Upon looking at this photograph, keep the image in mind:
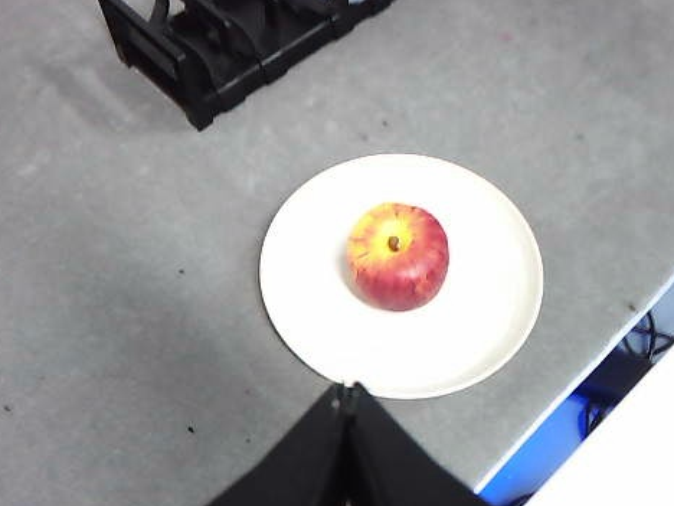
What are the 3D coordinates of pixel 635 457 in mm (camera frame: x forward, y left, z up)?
(407, -188, -129)

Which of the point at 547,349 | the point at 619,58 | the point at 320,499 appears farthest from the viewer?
the point at 619,58

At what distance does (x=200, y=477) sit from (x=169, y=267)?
0.525 ft

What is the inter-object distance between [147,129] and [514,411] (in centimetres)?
37.6

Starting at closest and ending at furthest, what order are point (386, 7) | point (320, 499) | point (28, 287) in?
point (320, 499) → point (28, 287) → point (386, 7)

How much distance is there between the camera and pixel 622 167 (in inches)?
20.84

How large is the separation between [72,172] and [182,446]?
25.5cm

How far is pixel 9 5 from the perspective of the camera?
657mm

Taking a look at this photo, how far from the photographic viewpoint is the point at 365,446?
0.328 ft

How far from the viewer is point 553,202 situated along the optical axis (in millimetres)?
514

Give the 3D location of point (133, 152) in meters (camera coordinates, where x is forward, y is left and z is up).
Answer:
(0.553, 0.170, 0.084)

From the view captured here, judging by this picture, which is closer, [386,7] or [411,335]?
[411,335]

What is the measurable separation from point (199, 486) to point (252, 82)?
1.117 feet

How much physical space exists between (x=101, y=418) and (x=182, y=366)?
60mm

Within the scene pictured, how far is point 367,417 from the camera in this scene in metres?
0.111

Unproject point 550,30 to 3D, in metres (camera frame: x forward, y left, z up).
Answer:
(0.617, -0.200, 0.207)

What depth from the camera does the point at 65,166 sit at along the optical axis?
0.546 metres

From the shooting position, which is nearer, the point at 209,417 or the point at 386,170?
the point at 209,417

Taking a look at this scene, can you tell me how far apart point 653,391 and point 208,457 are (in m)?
0.294

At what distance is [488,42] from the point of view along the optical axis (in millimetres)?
611

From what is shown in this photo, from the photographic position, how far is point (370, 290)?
0.448m

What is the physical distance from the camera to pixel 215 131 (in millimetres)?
562

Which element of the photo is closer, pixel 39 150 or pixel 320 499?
pixel 320 499
